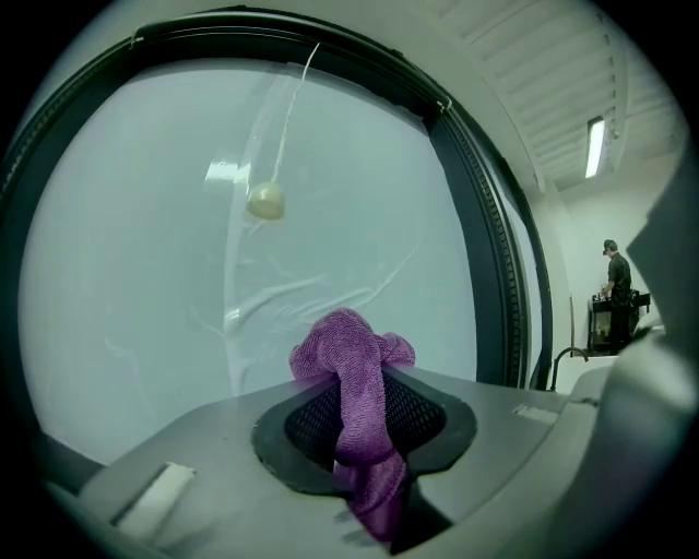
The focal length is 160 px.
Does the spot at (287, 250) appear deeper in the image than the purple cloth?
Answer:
Yep
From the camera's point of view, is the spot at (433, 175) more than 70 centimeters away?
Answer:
Nope
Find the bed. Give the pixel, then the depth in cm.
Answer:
Can't see any bed
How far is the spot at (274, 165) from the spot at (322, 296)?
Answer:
15 centimeters
